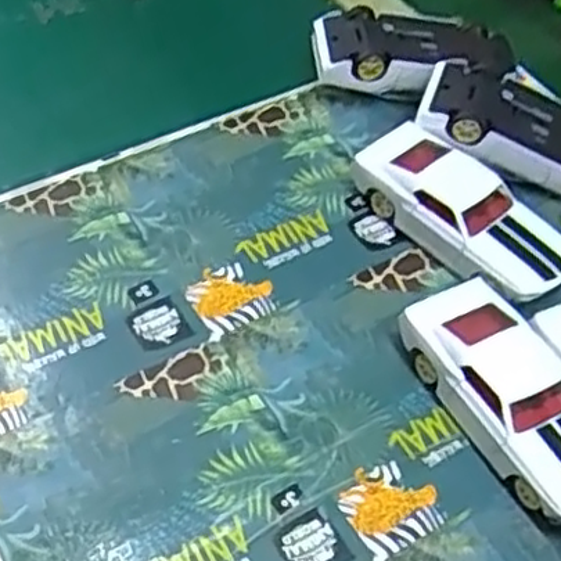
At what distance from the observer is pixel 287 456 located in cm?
40.5

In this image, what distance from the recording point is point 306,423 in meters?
0.419

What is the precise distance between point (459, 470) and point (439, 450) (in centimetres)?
1.3

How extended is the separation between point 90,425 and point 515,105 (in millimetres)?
313

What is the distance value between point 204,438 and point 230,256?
115 millimetres

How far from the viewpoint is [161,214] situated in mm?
494

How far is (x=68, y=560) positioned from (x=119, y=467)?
51mm

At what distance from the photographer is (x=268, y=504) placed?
388 millimetres

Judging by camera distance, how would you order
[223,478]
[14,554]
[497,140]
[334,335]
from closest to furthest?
[14,554], [223,478], [334,335], [497,140]

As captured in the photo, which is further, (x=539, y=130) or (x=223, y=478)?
(x=539, y=130)

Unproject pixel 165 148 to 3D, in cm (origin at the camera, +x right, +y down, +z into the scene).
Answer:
(-7.0, -7.9, 52.6)

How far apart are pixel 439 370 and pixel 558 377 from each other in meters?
0.053

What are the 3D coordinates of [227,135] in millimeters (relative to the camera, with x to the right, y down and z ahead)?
(-33, -89, 540)

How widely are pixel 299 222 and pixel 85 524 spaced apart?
216mm

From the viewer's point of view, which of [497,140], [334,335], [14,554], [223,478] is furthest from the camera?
[497,140]

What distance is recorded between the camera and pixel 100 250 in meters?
0.472

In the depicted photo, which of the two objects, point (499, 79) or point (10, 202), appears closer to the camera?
point (10, 202)

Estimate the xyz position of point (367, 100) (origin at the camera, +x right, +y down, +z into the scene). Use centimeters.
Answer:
(5.4, -11.3, 57.0)

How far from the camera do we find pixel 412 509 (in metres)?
0.398

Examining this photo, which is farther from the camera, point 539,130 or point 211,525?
point 539,130

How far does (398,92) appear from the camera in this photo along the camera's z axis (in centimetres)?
56.7

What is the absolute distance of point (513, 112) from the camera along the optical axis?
1.735ft

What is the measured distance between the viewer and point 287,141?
54.5 cm
